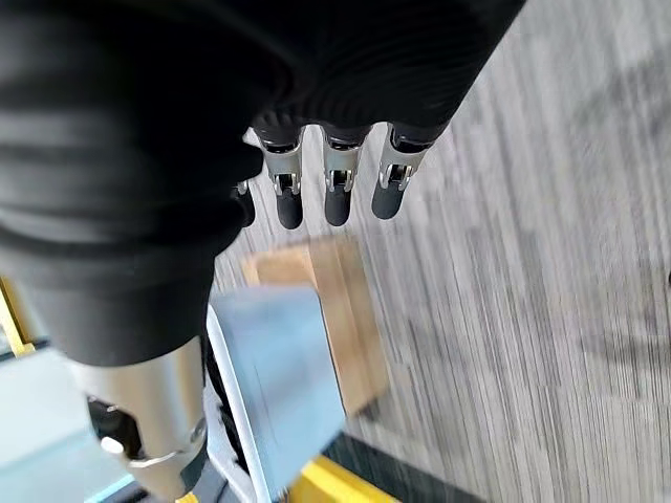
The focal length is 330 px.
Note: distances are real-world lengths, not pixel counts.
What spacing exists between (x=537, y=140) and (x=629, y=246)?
0.17 metres

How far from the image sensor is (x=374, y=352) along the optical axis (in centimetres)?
78.5

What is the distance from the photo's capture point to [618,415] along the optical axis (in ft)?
1.59

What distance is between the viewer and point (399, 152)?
130 millimetres

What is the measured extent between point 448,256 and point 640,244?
24.9cm

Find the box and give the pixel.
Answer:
[275,368]

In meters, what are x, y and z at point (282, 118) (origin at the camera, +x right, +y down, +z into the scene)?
(-0.010, -0.039, 0.087)

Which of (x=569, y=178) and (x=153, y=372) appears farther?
(x=569, y=178)

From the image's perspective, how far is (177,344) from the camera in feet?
0.21

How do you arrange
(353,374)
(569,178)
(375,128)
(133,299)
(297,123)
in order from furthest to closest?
1. (353,374)
2. (375,128)
3. (569,178)
4. (297,123)
5. (133,299)

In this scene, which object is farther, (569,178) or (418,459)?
(418,459)

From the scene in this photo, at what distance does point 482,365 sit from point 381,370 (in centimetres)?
25.2

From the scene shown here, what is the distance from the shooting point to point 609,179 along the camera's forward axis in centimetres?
40.3

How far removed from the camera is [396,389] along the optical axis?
2.640ft

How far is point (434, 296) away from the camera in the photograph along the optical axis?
64.1 centimetres

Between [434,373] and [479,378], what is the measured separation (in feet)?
0.31

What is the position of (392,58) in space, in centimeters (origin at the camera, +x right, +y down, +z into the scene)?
(1.4, -4.1, 6.5)

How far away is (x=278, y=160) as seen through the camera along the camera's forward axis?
0.477 ft
